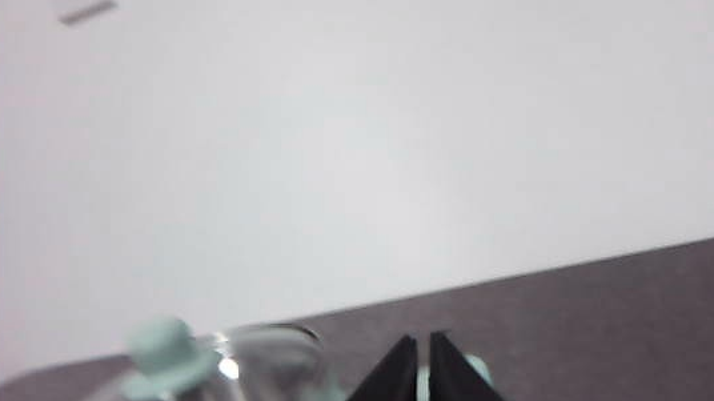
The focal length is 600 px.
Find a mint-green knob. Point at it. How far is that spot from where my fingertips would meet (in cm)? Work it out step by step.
Where the fingertips would meet: pixel (424, 355), depth ≈ 12.3 cm
Mint-green knob: pixel (173, 365), depth ≈ 31.4 cm
Ahead = object depth − fingertip depth = 31.4 − 12.3 = 19.1 cm
Right of the fingertips ≈ -12.9 cm
Down from the fingertips ≈ 5.1 cm
Straight-line distance = √(ahead² + right² + down²) = √(19.1² + (-12.9)² + 5.1²) = 23.6 cm
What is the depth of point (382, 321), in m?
0.759
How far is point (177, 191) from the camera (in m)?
0.863
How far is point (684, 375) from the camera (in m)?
0.471
